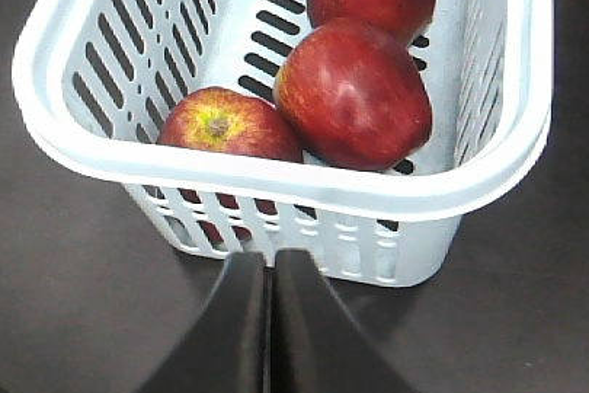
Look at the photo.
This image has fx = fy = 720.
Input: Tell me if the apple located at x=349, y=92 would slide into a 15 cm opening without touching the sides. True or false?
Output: true
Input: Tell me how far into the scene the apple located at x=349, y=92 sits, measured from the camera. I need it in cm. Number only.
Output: 34.5
